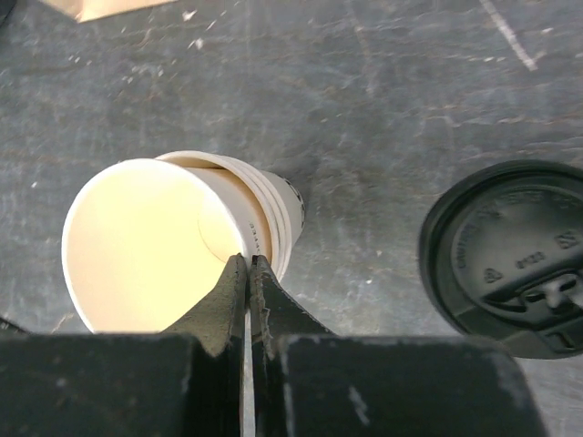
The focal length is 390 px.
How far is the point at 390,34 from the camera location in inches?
11.26

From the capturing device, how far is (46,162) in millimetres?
367

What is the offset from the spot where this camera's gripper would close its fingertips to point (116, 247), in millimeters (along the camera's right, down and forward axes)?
(-66, -4, 28)

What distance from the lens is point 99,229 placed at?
16.8 centimetres

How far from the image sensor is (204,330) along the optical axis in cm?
7.8

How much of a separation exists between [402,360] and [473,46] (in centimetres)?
29.6

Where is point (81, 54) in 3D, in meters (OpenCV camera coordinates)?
(-0.193, -0.151, 0.343)

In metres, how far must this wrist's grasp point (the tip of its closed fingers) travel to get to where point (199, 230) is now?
0.084

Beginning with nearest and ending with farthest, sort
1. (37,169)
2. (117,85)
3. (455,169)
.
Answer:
(455,169)
(117,85)
(37,169)

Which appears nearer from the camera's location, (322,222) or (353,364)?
(353,364)

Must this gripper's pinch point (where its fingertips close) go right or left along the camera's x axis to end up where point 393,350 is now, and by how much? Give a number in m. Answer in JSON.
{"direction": "right", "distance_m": 0.025}

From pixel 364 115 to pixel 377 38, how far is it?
54mm

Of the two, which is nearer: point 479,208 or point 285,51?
point 479,208

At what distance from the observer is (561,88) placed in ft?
0.883

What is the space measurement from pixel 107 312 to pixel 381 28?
259 millimetres

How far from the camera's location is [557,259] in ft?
0.566

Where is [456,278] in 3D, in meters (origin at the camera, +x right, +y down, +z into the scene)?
(0.074, 0.027, 0.185)

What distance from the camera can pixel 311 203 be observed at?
314 millimetres

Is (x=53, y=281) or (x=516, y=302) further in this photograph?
(x=53, y=281)

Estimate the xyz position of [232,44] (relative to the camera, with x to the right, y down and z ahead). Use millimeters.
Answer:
(-47, -140, 311)

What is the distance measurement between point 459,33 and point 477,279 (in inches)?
7.17

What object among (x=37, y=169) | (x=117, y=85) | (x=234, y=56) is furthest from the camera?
(x=37, y=169)

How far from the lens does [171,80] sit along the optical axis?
1.072 feet

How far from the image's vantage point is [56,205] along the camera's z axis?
0.370m

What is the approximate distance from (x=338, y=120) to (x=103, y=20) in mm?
229

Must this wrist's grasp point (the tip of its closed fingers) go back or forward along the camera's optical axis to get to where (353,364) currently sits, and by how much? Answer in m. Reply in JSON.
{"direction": "back", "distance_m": 0.115}

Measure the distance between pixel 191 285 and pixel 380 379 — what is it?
183mm
